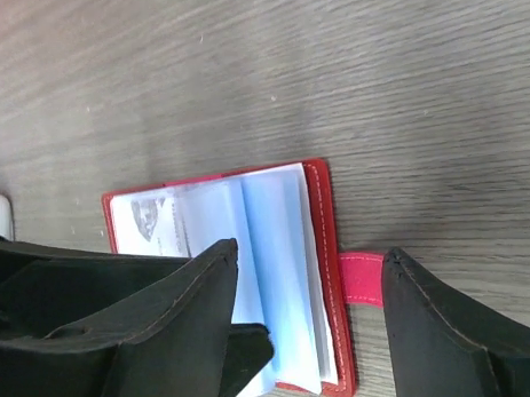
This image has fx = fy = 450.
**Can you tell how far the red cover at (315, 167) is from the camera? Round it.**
7 inches

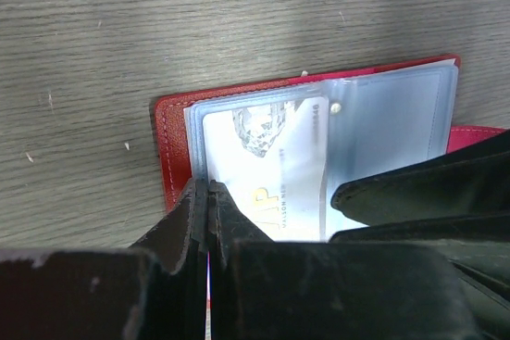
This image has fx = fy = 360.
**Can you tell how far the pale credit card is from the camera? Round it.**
6 inches

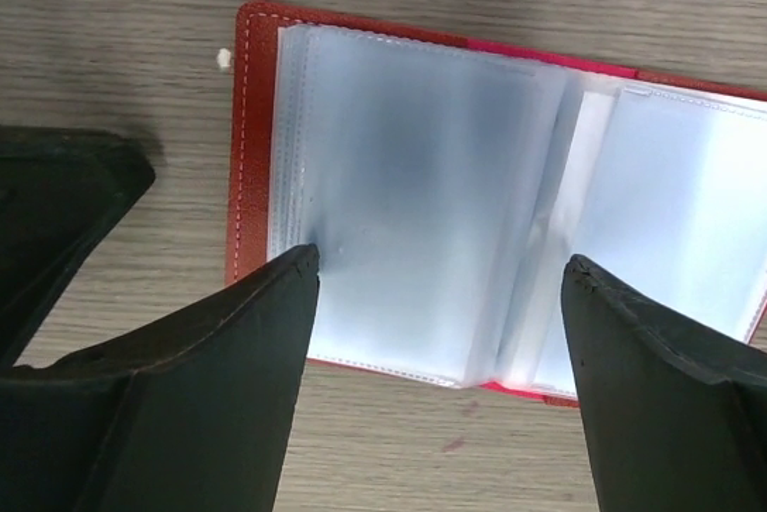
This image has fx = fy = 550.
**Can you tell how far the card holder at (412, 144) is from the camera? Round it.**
6 inches

